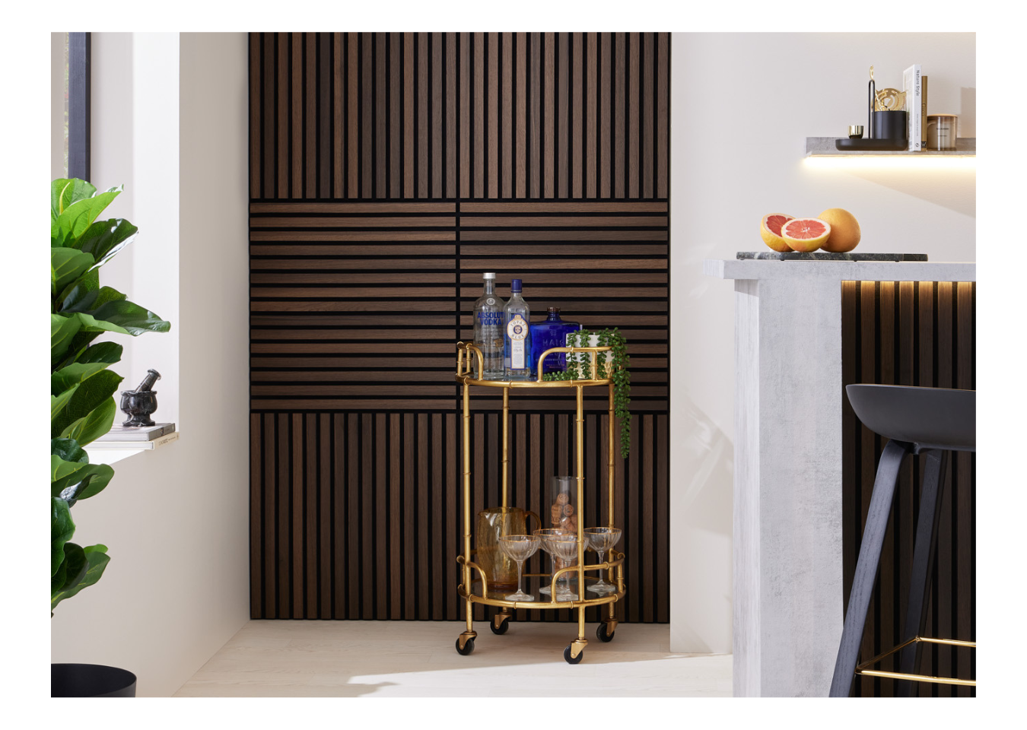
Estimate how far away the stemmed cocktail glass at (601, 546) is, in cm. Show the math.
Endpoints: (602, 527), (602, 595)
Physical span ≈ 26.1 cm
Span in the image = 595 − 527 = 68 px
Focal length ≈ 890 px
Distance = focal length × physical span ÷ span in the image = 890 × 26.1 ÷ 68 = 341.6 cm
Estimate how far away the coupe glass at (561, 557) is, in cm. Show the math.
Endpoints: (555, 528), (558, 601)
Physical span ≈ 28.0 cm
Span in the image = √((558 − 555)² + (601 − 528)²) = 73 px
Distance = focal length × physical span ÷ span in the image = 890 × 28.0 ÷ 73 = 341.4 cm
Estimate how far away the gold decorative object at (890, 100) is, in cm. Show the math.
Endpoints: (874, 99), (905, 99)
Physical span ≈ 11.7 cm
Span in the image = 905 − 874 = 31 px
Distance = focal length × physical span ÷ span in the image = 890 × 11.7 ÷ 31 = 335.9 cm
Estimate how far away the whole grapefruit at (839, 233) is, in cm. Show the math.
Endpoints: (839, 208), (839, 252)
Physical span ≈ 10.4 cm
Span in the image = 252 − 208 = 44 px
Distance = focal length × physical span ÷ span in the image = 890 × 10.4 ÷ 44 = 210.4 cm
